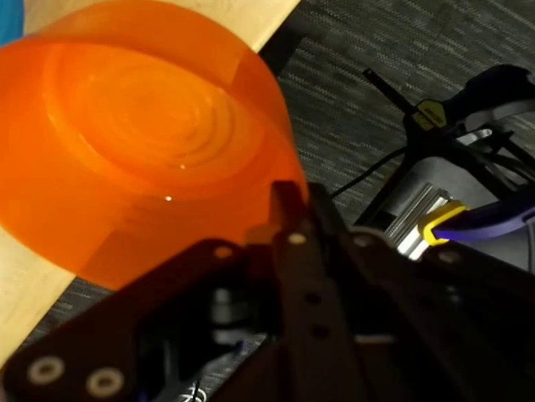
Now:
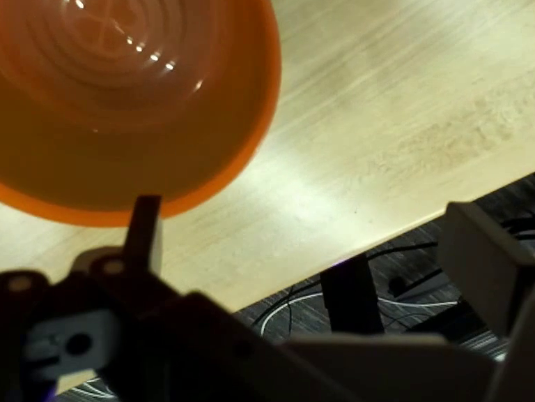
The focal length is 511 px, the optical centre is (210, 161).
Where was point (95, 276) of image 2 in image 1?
on the gripper
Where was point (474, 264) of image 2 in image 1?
on the gripper
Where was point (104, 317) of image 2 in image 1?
on the gripper
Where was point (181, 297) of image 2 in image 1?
on the gripper
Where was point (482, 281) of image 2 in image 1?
on the gripper
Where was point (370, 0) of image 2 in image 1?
out of view
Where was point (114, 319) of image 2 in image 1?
on the gripper
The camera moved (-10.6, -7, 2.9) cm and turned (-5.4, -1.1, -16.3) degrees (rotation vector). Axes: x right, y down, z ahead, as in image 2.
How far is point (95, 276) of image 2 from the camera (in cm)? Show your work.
Match in image 1: it moves with the camera, so can't triangulate
Estimated depth ~ 10.9 cm
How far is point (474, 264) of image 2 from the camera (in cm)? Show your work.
Match in image 1: it moves with the camera, so can't triangulate
Estimated depth ~ 14.1 cm
